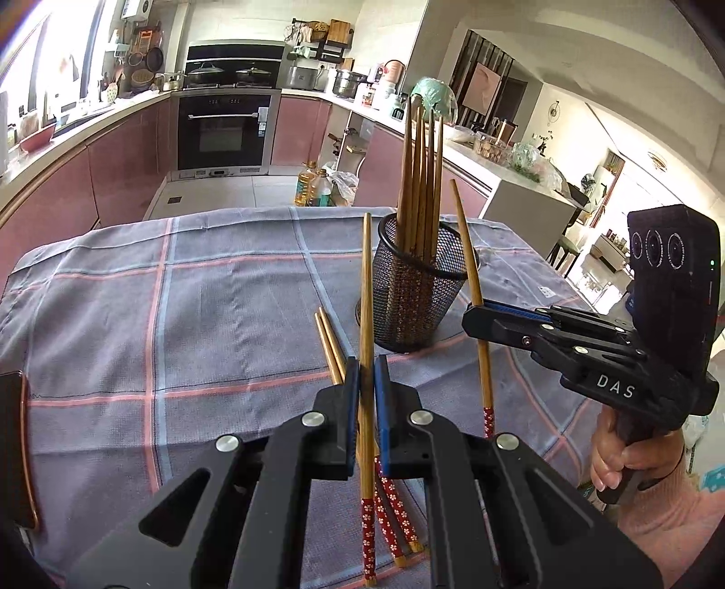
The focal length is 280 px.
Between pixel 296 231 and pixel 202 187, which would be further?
pixel 202 187

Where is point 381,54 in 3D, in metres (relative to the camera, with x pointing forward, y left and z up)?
(1.550, -0.130, 1.827)

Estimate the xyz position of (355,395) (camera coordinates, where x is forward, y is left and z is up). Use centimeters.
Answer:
(9.5, 0.3, -3.6)

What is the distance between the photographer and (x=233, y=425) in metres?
0.163

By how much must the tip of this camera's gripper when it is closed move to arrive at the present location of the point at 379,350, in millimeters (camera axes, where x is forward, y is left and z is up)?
(121, -14, -17)

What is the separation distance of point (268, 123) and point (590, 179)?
665.2 centimetres

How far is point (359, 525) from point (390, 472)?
12.0 cm

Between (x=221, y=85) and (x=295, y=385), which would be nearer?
(x=295, y=385)

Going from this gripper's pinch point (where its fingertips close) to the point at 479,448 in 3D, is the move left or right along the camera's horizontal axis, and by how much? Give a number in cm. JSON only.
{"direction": "right", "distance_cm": 3.5}

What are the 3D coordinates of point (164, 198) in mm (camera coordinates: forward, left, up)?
(1610, 1502, 710)

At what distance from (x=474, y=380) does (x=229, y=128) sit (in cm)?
238.1

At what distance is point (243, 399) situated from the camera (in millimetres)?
180

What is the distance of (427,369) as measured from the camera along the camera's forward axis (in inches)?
9.65

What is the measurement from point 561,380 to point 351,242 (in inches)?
11.90

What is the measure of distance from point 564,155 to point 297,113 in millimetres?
4971

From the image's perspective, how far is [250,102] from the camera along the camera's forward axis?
1668 mm

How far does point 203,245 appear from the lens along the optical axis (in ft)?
0.928

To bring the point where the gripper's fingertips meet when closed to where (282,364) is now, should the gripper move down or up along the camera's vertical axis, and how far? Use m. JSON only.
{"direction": "down", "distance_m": 0.022}

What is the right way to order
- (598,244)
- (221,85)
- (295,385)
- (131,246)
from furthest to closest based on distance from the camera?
(598,244), (221,85), (131,246), (295,385)

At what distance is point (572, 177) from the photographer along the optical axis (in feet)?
14.215

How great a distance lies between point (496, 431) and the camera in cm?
20.7

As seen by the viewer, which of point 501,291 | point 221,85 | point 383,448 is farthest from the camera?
point 221,85

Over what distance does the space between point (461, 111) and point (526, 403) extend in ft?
12.597

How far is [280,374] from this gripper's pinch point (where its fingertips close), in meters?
0.104

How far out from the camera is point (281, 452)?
64 millimetres

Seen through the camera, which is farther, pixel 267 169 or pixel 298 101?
pixel 267 169

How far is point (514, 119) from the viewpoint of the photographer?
3291 millimetres
